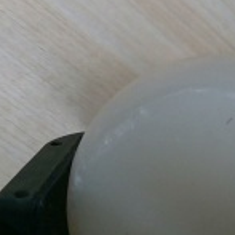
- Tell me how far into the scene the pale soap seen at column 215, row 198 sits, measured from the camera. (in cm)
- 6.8 centimeters from the camera.
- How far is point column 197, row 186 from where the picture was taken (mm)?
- Somewhere near 68 millimeters.
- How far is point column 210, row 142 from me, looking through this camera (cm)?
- 6.6 centimeters from the camera.
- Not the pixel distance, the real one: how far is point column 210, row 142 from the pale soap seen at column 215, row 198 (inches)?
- Straight line: 0.5 inches.
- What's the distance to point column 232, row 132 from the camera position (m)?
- It's about 0.064 meters away.
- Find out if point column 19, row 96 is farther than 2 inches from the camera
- Yes
